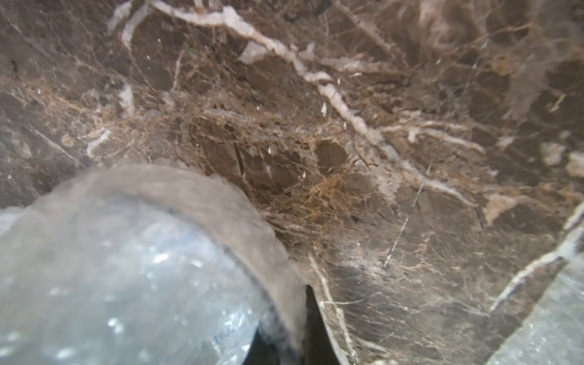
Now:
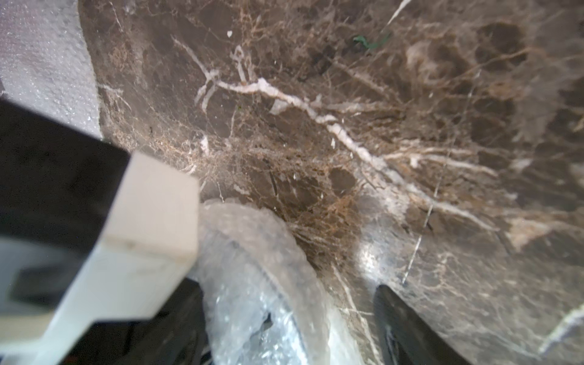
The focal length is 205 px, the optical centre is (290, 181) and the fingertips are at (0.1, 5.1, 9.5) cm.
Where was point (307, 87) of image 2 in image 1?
[295, 30]
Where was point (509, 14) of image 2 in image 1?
out of view
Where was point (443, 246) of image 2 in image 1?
[427, 225]
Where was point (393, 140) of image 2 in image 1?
[393, 109]
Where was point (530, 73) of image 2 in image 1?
[528, 50]
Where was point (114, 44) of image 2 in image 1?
out of view
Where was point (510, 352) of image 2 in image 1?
[469, 315]
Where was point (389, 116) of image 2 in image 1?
[393, 80]
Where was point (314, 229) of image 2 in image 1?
[290, 216]
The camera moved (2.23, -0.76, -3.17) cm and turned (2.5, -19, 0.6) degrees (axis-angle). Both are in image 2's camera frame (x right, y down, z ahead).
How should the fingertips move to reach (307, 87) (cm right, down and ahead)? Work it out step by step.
Same point in image 1: (295, 30)
Lens distortion: small
Without the rotation = (295, 30) rotated by (-2.5, 19, -0.6) degrees = (363, 34)
Parallax in x = 363 - 307 = 56 px
Pixels from centre = 363 - 290 = 73 px
Depth = (focal length × move right - pixels from centre × move ahead) / parallax = (205 × 2.23 - 73 × (-3.17)) / 56 = (457.15 - (-231.41)) / 56 = 688.56 / 56 = 12.3 cm
Right of the camera ≈ 1.0 cm
Down from the camera ≈ -5.3 cm
From the fingertips = (right, down, depth) - fingertips = (1.0, -5.3, 12.3) - (0.1, 5.1, 9.5) = (0.9, -10.4, 2.8) cm
If I closed now, would that point be between the fingertips? no
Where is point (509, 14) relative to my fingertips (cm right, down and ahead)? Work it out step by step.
Same point in image 1: out of view, so can't triangulate
Depth ≈ 7.9 cm
Right of the camera ≈ 8.4 cm
Down from the camera ≈ -6.0 cm
From the fingertips = (right, down, depth) - fingertips = (8.4, -6.0, 7.9) - (0.1, 5.1, 9.5) = (8.3, -11.1, -1.6) cm
If I closed now, would that point be between the fingertips? no
